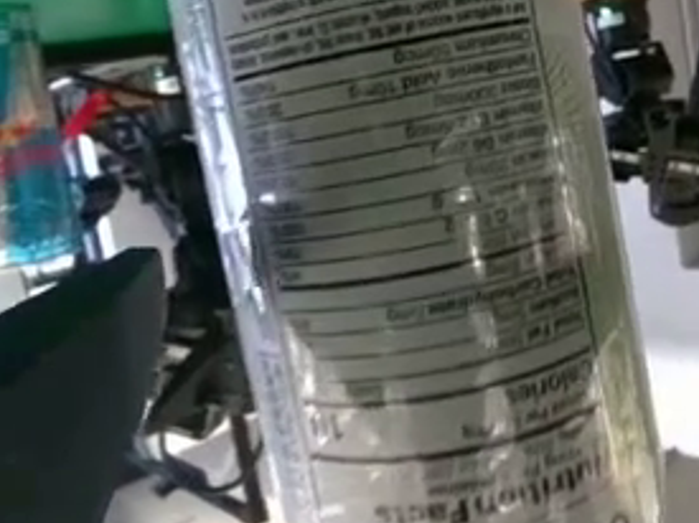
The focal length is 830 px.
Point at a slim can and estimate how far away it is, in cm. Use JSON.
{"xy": [377, 206], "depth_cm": 9.8}
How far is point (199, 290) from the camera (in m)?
0.574
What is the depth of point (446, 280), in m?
0.098
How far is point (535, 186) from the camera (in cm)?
10.2
